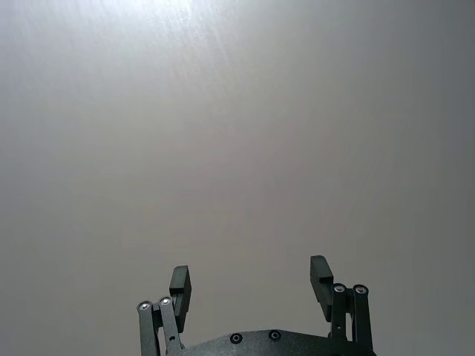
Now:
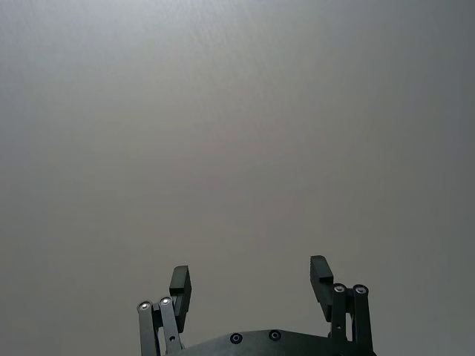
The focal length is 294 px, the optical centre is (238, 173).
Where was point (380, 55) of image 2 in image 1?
[346, 105]
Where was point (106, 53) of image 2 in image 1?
[87, 85]
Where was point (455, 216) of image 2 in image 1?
[419, 263]
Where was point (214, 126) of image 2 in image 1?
[184, 161]
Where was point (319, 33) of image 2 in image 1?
[290, 81]
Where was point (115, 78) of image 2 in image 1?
[93, 109]
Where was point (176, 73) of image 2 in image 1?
[152, 109]
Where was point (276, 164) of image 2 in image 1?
[243, 201]
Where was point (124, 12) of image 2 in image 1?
[109, 51]
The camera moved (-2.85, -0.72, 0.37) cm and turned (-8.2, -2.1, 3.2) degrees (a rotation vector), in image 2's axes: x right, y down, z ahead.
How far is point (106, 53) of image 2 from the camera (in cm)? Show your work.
In image 1: (87, 85)
Lens distortion: small
Corrected for the turn = (87, 85) rotated by (8.2, 2.1, -3.2) degrees = (87, 48)
Disparity in x = 87 − 106 = -19 px
Pixels from centre = 87 − 238 = -151 px
Depth = (focal length × move right − pixels from centre × move ahead) / disparity = (294 × (-2.85) − (-151) × 0.37) / (-19) = (-837.9 − (-55.87)) / (-19) = -782.03 / (-19) = 41.2 cm
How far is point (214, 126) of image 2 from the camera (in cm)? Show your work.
In image 1: (184, 161)
Lens distortion: small
Corrected for the turn = (184, 161) rotated by (8.2, 2.1, -3.2) degrees = (193, 121)
Disparity in x = 193 − 214 = -21 px
Pixels from centre = 193 − 238 = -45 px
Depth = (focal length × move right − pixels from centre × move ahead) / disparity = (294 × (-2.85) − (-45) × 0.37) / (-21) = (-837.9 − (-16.65)) / (-21) = -821.25 / (-21) = 39.1 cm
